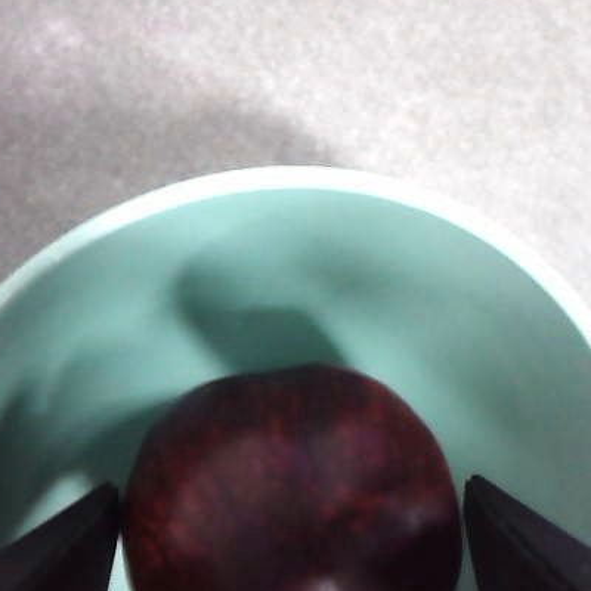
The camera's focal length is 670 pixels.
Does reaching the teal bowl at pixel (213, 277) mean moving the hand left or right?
left
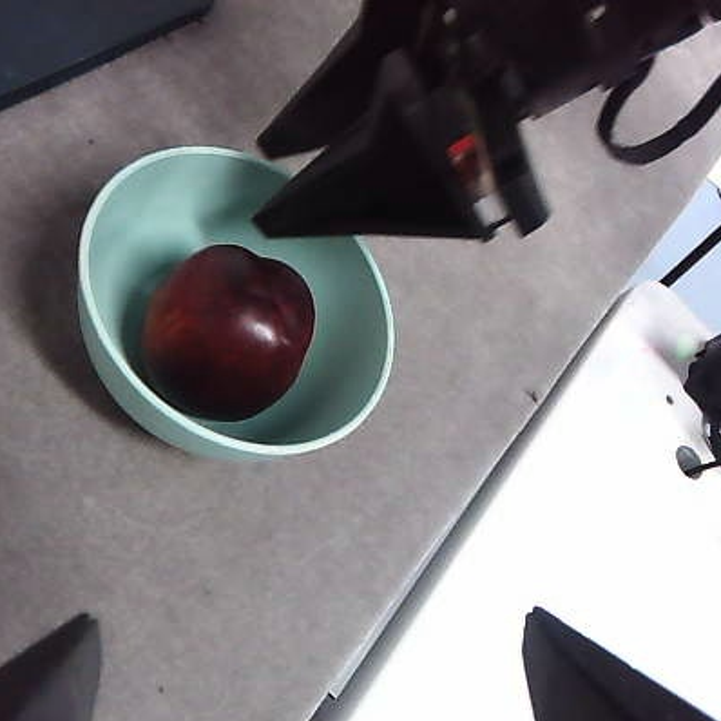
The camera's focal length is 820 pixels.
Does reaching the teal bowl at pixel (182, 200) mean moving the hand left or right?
left
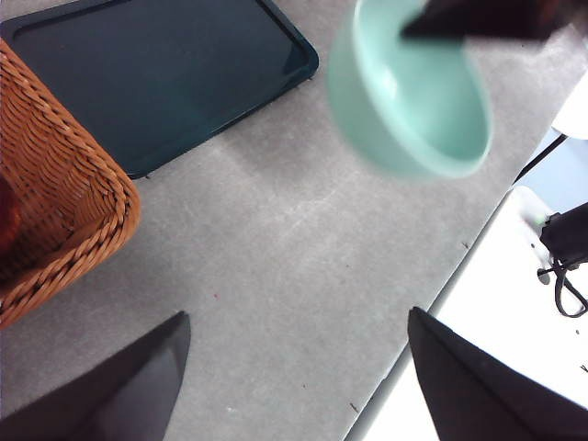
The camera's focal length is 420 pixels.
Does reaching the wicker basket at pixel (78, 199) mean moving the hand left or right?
left
